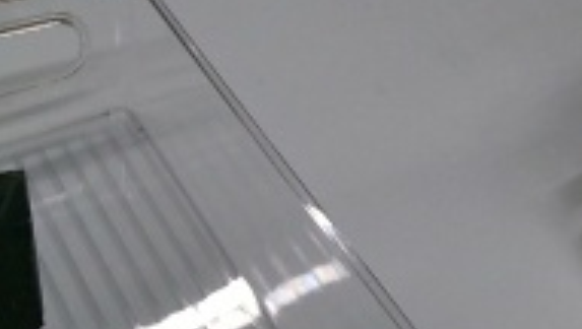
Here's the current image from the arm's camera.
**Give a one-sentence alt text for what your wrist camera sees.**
A blurry close-up of a clear plastic piece with ridges and a rounded slot, catching bright reflections against a grey surface.

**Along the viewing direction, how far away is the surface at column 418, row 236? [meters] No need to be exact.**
0.30 m

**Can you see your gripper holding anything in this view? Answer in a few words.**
No, no grip is visible

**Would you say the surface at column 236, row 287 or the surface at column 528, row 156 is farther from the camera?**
the surface at column 528, row 156

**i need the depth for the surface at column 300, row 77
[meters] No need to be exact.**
0.35 m

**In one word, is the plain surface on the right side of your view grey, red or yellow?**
Grey

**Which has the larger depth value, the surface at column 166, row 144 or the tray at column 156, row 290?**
the surface at column 166, row 144

